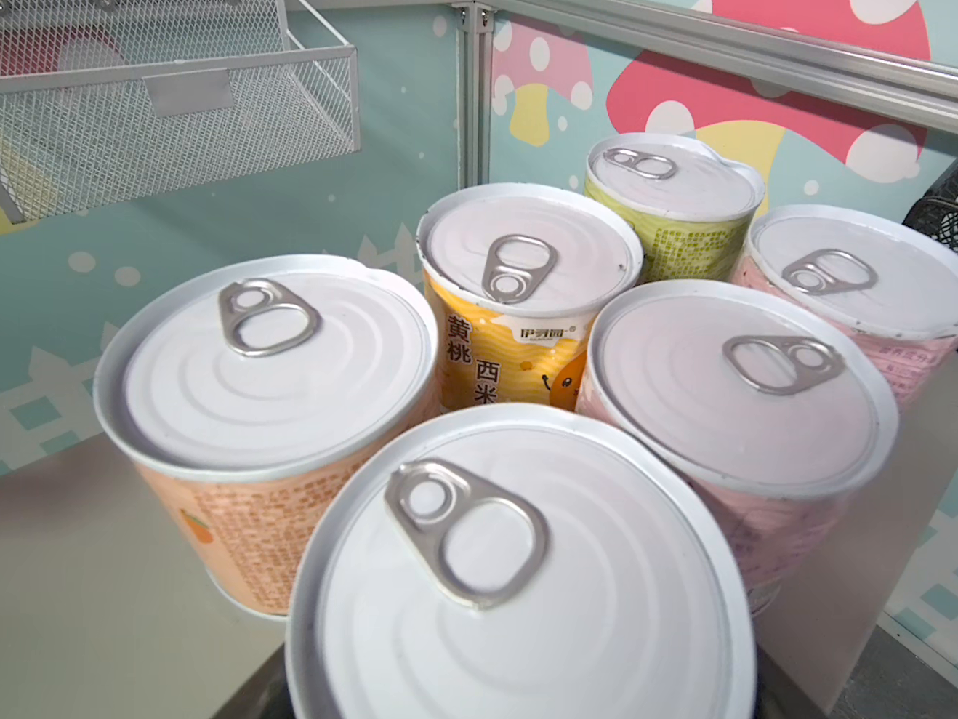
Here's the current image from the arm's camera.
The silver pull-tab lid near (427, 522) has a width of 1.9 cm.
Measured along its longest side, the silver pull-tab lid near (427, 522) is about 3.1 cm.
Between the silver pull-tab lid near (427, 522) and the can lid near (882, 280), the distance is 16.4 cm.
